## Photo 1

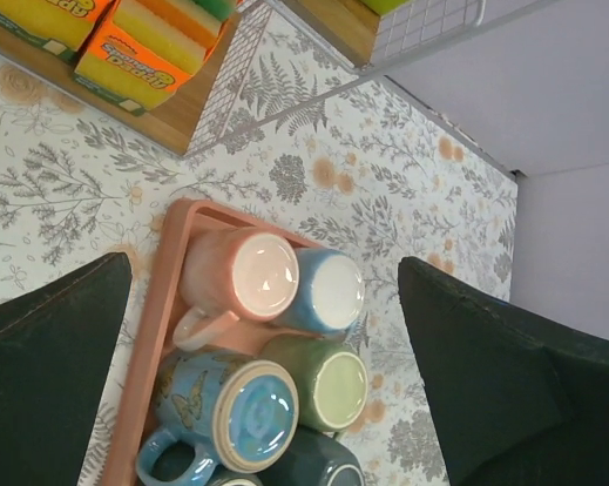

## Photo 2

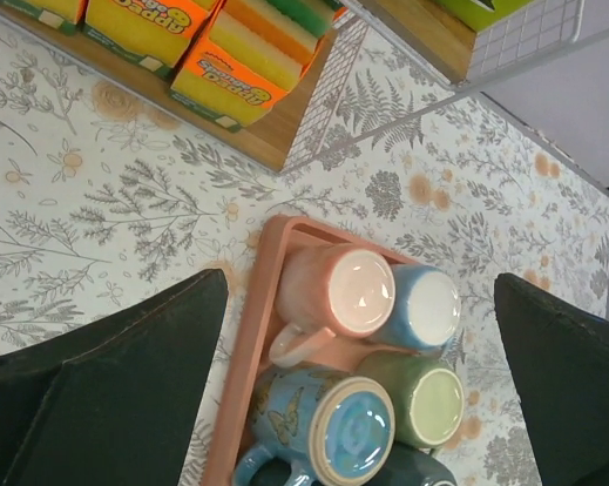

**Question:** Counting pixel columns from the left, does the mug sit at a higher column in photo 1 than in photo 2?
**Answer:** no

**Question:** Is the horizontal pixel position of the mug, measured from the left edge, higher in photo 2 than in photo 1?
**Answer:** yes

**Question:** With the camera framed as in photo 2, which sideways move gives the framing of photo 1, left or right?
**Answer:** right

